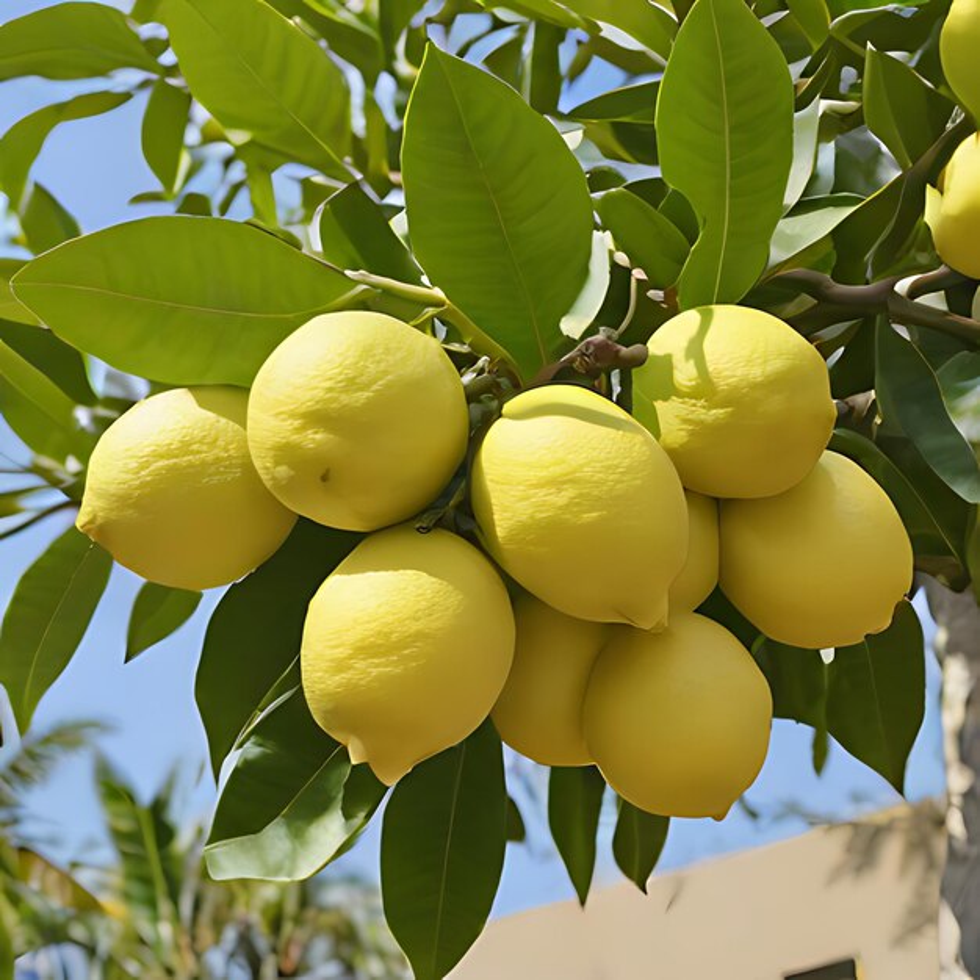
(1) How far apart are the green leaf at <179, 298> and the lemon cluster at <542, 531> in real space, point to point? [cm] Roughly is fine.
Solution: 15 centimetres
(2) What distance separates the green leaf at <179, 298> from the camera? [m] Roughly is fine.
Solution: 0.67 metres
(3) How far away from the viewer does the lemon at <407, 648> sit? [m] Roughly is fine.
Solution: 0.61 metres
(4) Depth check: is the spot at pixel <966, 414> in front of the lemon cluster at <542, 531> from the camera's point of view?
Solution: No
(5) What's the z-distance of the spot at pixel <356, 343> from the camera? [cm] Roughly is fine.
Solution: 62 centimetres
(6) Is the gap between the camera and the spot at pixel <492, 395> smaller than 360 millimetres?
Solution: No
